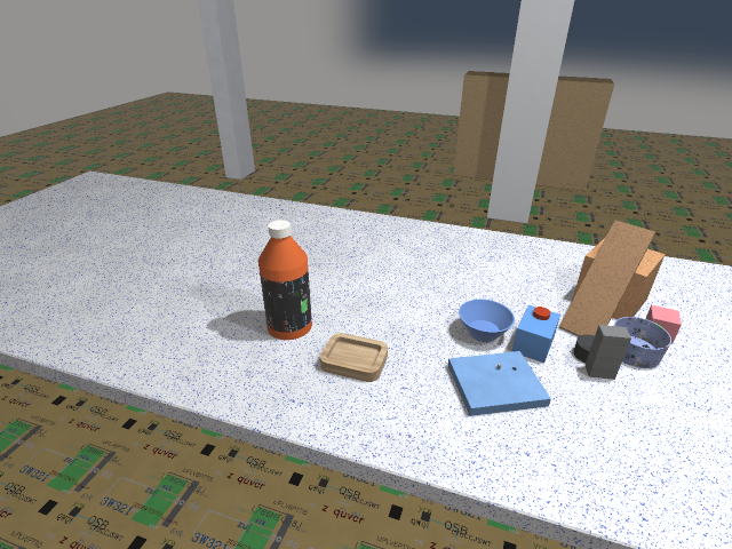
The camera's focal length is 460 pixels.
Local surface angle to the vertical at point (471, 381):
90 degrees
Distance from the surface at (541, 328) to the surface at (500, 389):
116 millimeters
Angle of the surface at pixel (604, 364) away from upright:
0 degrees
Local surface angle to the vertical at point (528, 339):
1 degree
